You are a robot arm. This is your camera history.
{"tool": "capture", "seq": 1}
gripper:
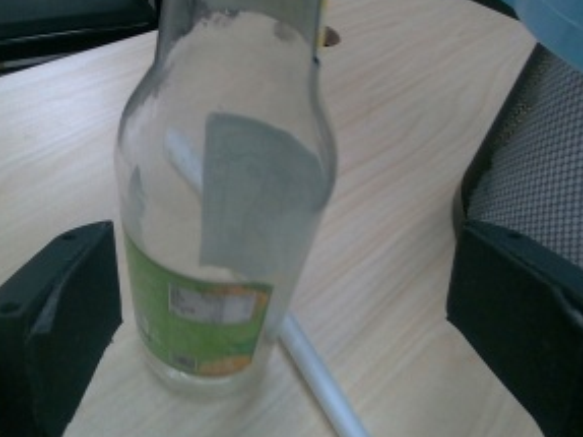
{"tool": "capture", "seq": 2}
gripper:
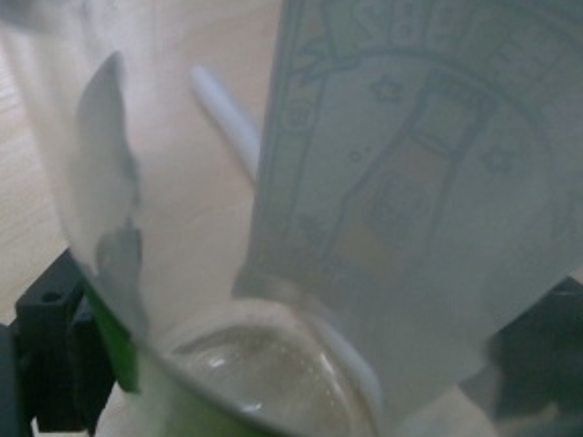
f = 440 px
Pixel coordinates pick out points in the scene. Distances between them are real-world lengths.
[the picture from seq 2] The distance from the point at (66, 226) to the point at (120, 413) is 74 millimeters.
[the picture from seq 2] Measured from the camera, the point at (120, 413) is 106 millimeters away.
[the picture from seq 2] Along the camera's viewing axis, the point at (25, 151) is 163 millimeters out.
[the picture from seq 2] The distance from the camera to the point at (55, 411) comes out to 65 millimeters.
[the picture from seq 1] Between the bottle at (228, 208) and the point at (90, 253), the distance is 39 millimeters.
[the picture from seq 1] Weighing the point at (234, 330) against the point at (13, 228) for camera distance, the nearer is the point at (234, 330).
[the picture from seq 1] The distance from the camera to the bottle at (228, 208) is 112 millimeters.
